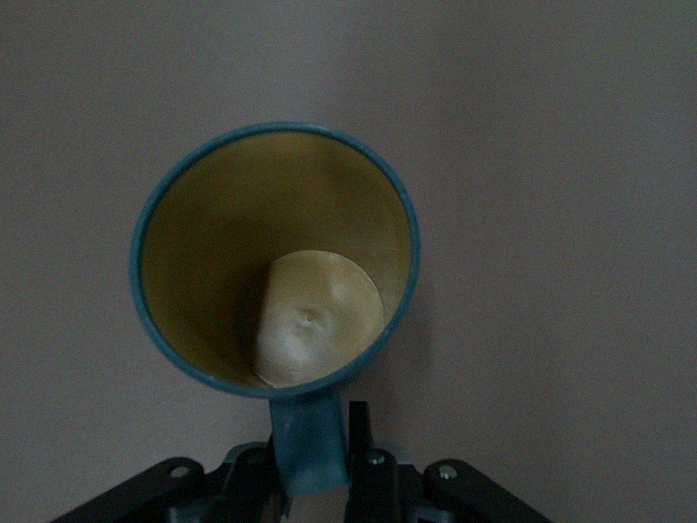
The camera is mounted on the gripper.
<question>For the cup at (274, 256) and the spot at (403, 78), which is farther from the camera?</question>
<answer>the spot at (403, 78)</answer>
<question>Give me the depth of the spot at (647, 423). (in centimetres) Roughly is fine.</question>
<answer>about 22 cm</answer>
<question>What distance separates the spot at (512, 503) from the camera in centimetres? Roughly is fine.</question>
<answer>about 10 cm</answer>
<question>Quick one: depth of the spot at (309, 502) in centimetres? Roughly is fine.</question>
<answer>about 19 cm</answer>
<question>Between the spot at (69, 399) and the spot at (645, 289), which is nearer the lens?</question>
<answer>the spot at (69, 399)</answer>
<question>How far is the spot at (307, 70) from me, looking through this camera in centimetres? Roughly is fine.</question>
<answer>about 30 cm</answer>
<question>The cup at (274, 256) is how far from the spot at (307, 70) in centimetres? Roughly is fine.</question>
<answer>about 16 cm</answer>
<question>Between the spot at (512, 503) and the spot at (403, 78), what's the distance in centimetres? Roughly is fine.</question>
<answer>about 28 cm</answer>
